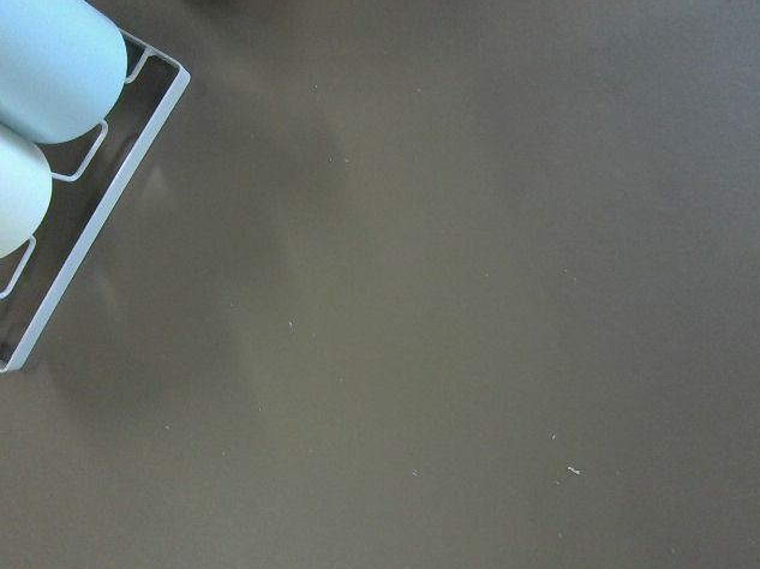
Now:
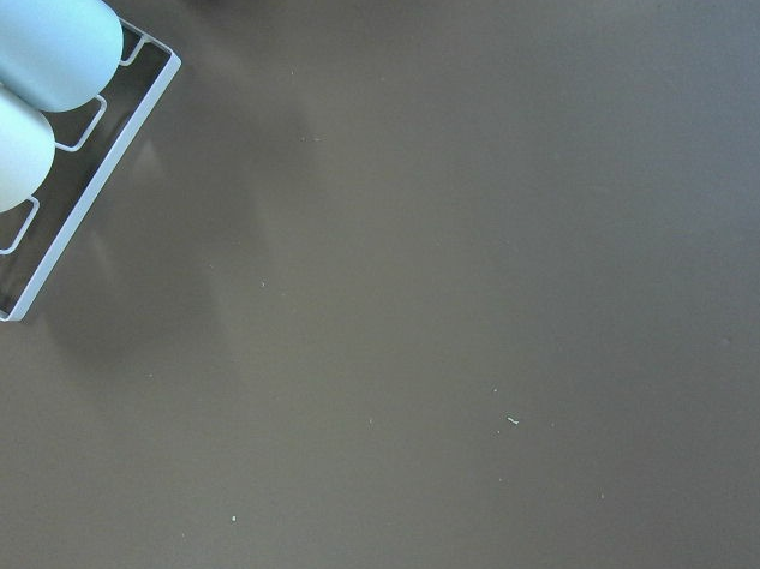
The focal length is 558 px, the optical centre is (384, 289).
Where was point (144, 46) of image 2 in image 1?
[148, 60]
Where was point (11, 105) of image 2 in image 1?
[0, 138]
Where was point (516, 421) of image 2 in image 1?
[577, 471]
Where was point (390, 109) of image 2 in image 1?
[427, 124]
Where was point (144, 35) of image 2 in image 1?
[148, 47]
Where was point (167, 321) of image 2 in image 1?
[184, 367]
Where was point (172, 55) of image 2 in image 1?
[180, 70]
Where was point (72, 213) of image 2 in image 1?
[74, 249]
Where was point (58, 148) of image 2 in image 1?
[55, 178]
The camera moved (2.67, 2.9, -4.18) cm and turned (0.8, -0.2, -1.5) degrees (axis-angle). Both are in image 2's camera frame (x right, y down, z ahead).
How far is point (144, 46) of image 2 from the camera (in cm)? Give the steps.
Match in image 1: (148, 60)
Lens distortion: small
Without the rotation = (148, 60) rotated by (-0.8, 0.2, 1.5) degrees = (158, 63)
Disparity in y = 63 - 46 = 17 px
Pixels from centre = 63 - 289 = -226 px
Depth = (focal length * move down - pixels from centre * move ahead) / disparity = (558 * 2.9 - (-226) * (-4.18)) / 17 = (1618.2 - 944.68) / 17 = 673.52 / 17 = 39.6 cm
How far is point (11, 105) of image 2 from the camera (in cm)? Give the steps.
Match in image 1: (0, 138)
Lens distortion: small
Without the rotation = (0, 138) rotated by (-0.8, 0.2, 1.5) degrees = (8, 137)
Disparity in y = 137 - 105 = 32 px
Pixels from centre = 137 - 289 = -152 px
Depth = (focal length * move down - pixels from centre * move ahead) / disparity = (558 * 2.9 - (-152) * (-4.18)) / 32 = (1618.2 - 635.36) / 32 = 982.84 / 32 = 30.7 cm
